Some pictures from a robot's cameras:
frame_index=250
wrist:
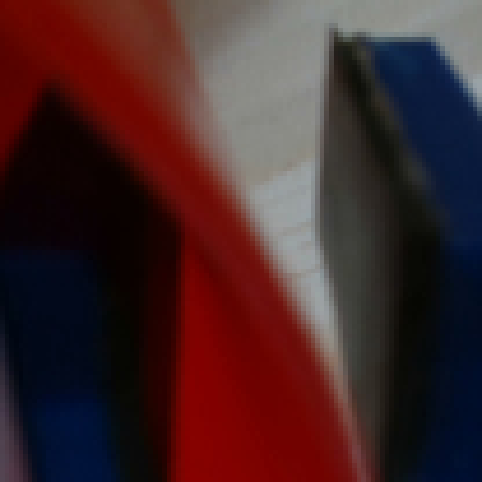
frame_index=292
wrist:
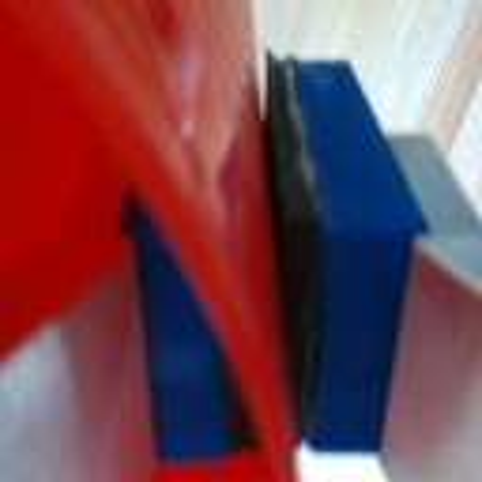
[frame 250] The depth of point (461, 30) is 10.4 cm.
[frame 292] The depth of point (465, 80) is 35.5 cm.
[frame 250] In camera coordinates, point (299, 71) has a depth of 10.3 cm.
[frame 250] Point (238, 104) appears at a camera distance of 10.5 cm.
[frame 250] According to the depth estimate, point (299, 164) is 11.2 cm from the camera.
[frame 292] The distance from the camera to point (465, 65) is 35.2 cm.
